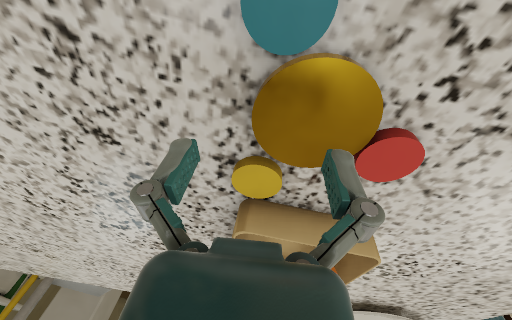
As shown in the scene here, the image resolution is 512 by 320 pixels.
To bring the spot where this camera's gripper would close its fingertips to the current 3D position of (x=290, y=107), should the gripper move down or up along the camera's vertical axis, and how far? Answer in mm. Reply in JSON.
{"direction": "up", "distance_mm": 34}

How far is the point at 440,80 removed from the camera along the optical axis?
13.8cm

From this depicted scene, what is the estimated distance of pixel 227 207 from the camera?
265 millimetres

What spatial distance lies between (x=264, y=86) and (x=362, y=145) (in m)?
0.091

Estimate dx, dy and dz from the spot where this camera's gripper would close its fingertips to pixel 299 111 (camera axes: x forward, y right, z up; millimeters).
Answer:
(34, 29, 31)

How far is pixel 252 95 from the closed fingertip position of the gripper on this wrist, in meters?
0.059

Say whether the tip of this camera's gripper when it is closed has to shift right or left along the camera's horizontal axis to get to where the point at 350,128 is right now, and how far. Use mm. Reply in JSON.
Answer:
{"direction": "right", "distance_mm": 68}

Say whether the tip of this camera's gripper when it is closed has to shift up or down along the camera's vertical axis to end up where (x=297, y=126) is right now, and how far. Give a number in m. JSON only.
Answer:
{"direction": "up", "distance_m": 0.022}

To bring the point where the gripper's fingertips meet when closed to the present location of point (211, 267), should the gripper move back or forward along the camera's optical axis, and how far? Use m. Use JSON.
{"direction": "back", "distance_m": 0.065}

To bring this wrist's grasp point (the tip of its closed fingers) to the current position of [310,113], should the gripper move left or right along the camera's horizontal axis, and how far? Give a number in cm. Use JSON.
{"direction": "right", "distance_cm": 3.7}

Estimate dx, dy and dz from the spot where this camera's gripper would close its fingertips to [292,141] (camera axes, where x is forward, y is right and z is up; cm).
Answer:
(5.3, 2.7, 1.1)

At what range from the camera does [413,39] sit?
0.407 feet

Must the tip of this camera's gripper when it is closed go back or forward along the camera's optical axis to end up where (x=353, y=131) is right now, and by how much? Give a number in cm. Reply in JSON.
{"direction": "forward", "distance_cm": 4.0}

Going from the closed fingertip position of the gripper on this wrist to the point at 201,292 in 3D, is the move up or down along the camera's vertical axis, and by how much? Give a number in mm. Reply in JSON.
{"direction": "down", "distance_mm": 36}

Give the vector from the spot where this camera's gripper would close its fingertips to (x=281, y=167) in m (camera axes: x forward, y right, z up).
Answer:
(0.087, 0.022, -0.011)

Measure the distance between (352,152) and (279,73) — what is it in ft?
0.292

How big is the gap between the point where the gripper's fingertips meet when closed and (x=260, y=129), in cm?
5.2

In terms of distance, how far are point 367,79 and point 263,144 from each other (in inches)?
3.41

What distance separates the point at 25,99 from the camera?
18.5cm

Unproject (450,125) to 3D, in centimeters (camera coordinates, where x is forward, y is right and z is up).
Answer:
(15.8, 14.5, 2.6)
